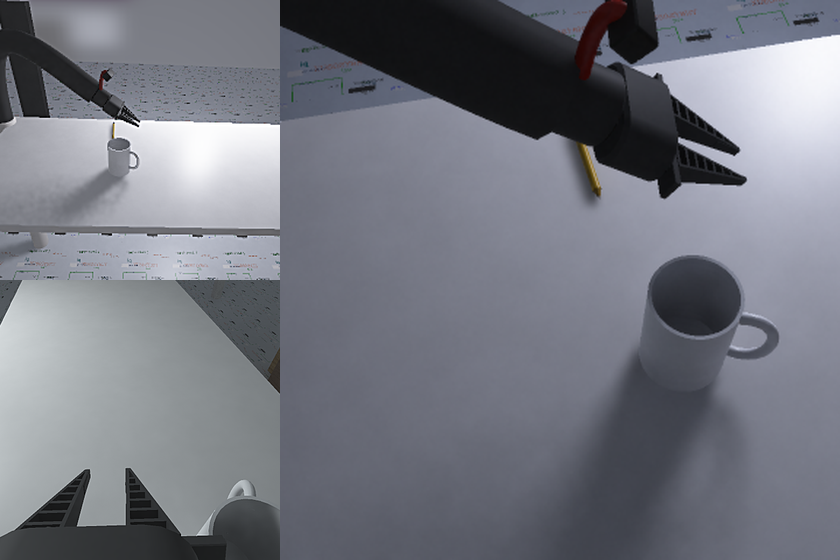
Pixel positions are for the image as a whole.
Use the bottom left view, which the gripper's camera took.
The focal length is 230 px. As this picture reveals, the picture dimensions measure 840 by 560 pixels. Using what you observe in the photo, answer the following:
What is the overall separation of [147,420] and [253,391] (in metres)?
0.23

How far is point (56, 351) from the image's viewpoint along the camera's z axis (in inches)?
21.05

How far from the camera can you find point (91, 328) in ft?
2.03

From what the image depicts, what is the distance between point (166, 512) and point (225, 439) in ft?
0.52

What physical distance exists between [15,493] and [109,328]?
0.49 metres

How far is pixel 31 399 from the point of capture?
41.7 cm

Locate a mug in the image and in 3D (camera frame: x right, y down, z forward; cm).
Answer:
(259,531), at (11.2, 10.4, 22.2)

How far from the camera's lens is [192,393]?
0.45 m

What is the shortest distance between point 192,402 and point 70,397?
8.96 inches

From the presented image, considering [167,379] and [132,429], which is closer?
[132,429]

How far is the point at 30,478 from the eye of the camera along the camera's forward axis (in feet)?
1.02

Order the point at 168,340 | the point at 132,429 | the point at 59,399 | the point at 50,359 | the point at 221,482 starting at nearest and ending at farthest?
1. the point at 221,482
2. the point at 132,429
3. the point at 59,399
4. the point at 50,359
5. the point at 168,340

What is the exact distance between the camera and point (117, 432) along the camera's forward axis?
373 millimetres

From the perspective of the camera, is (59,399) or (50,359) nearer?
(59,399)

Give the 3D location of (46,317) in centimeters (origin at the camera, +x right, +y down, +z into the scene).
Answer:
(-27.6, -30.2, 65.8)

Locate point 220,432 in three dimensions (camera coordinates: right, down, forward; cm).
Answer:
(13.0, 2.1, 38.2)

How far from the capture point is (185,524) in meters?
0.28

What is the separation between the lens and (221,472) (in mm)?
331
